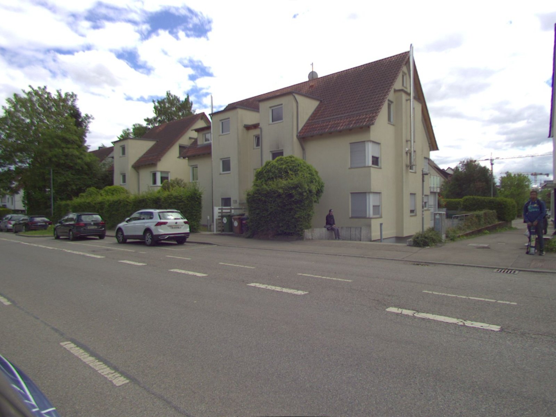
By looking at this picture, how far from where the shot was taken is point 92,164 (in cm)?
4097

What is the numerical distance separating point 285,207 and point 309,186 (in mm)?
1497

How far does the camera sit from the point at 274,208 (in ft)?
54.9

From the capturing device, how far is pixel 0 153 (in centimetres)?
4219

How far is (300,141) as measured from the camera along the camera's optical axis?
70.6 feet

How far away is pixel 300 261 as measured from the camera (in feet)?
34.0

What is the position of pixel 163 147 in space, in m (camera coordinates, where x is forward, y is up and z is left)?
(34.80, 5.86, 11.22)

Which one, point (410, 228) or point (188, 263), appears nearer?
point (188, 263)

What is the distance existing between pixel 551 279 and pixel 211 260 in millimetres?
8640

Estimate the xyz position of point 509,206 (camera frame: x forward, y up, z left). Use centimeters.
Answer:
(2770, 18, -1917)

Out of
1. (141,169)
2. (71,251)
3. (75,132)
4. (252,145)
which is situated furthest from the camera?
(75,132)

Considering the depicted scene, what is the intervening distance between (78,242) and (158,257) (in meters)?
9.38

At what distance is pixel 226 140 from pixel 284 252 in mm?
14572

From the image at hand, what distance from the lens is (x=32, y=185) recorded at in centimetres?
4034

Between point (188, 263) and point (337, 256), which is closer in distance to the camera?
point (188, 263)

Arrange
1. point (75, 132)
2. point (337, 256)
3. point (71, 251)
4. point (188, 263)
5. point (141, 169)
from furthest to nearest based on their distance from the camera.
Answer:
point (75, 132) → point (141, 169) → point (71, 251) → point (337, 256) → point (188, 263)

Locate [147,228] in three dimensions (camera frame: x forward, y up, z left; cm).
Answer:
(1587, -88, 582)

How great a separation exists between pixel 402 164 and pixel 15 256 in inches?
762

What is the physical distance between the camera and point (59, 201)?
37010 mm

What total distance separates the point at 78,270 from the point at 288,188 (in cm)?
900

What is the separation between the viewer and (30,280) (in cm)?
805

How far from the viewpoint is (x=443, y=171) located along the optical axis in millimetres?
61574

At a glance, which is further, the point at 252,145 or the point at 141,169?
the point at 141,169
